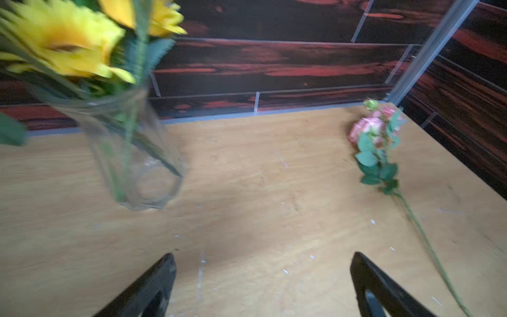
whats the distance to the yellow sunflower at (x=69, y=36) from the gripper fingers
210 mm

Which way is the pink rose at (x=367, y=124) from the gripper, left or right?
right

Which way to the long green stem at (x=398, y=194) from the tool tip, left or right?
right

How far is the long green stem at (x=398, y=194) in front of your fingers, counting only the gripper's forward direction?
231 mm

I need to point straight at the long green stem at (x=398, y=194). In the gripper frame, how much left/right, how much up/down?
right 283 mm / down 133 mm

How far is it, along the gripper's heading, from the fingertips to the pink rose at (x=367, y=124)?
333 mm

